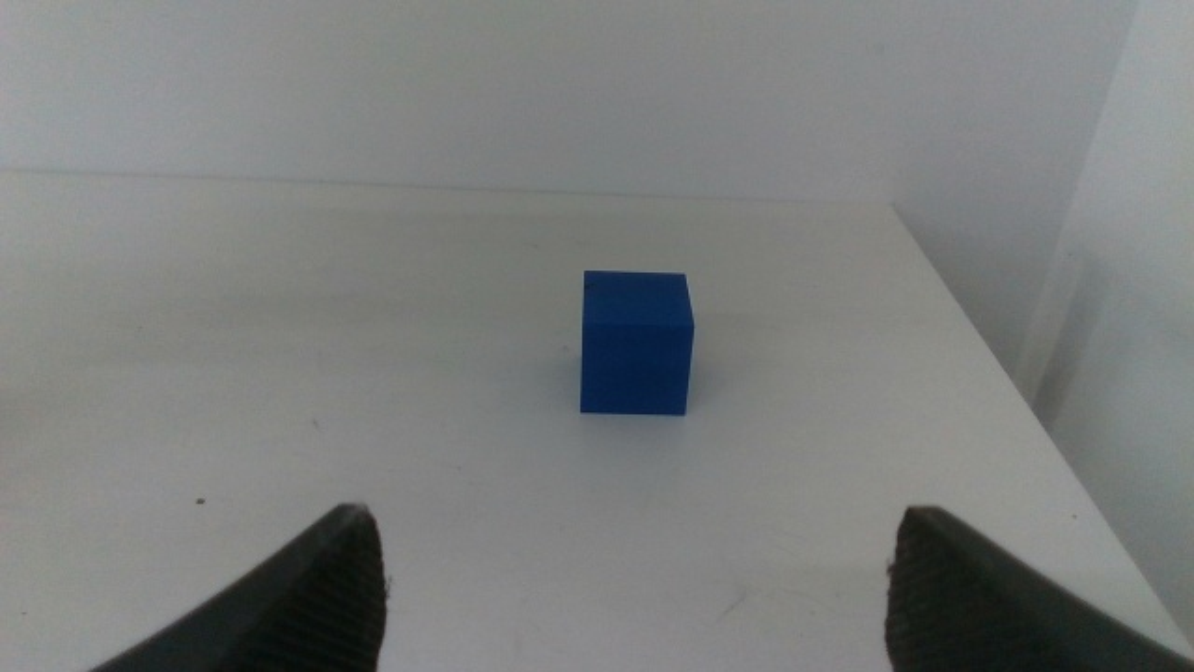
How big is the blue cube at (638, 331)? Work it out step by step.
True span ≈ 6.8 cm
Edge pixels: (636, 412), (640, 272)
Span in the image = sqrt((640 - 636)^2 + (412 - 272)^2) = 140 px
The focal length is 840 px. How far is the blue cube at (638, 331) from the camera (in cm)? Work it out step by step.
Depth = focal length * true span / span in the image = 840 * 6.8 / 140 = 40.8 cm
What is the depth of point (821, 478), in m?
0.367
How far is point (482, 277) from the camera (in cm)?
52.3
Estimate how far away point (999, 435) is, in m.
0.396
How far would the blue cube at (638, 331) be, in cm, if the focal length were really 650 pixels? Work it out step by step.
Depth = focal length * true span / span in the image = 650 * 6.8 / 140 = 31.6 cm
